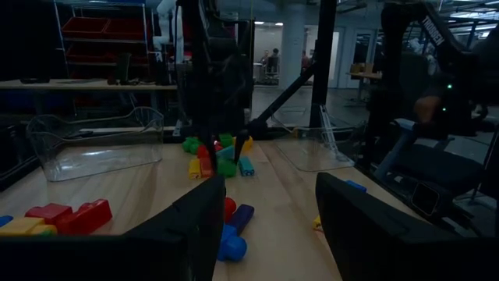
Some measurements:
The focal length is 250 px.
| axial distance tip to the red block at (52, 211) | 20.3 cm |
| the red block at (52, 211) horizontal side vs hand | left |
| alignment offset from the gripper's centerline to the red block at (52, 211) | 29.4 cm to the left, then 15.8 cm down |
